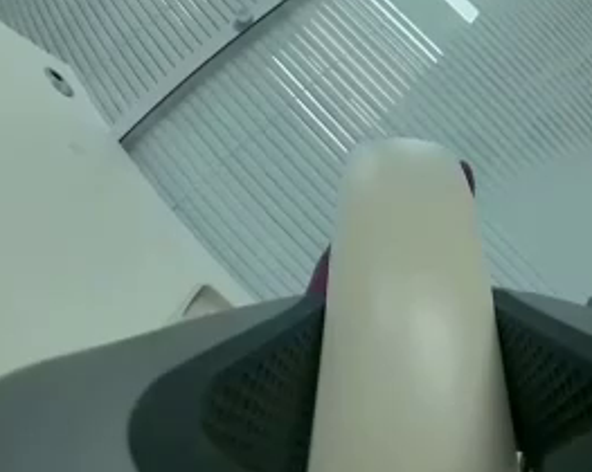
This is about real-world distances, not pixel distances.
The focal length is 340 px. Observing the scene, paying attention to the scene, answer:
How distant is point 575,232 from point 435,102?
0.42 meters

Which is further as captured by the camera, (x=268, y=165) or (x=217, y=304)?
(x=268, y=165)

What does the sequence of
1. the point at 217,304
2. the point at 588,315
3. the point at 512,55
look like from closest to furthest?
the point at 588,315
the point at 217,304
the point at 512,55

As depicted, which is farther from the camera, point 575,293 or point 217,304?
point 575,293

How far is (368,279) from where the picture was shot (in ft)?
0.32

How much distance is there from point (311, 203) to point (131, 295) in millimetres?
344

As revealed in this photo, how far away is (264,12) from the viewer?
57.0cm

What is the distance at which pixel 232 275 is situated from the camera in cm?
65.1

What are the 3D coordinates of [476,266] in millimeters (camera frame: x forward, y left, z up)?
(93, -52, -11)

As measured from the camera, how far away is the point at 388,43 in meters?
0.58

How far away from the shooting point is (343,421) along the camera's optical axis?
0.275ft

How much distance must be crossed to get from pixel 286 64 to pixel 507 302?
2.058 ft

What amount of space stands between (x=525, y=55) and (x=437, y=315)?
75.4 cm

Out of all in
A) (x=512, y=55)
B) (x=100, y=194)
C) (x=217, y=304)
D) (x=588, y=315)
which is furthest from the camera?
(x=512, y=55)

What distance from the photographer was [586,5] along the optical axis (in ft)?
1.65

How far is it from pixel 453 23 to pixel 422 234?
0.69 m

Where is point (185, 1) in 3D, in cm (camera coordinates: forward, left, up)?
(60.0, 25.5, 44.9)

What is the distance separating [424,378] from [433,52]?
0.67 metres

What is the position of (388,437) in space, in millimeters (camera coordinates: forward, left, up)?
(78, -18, -48)

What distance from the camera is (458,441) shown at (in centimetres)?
7.5

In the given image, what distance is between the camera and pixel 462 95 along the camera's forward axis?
0.57 m

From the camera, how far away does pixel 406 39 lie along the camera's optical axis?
57.1 cm
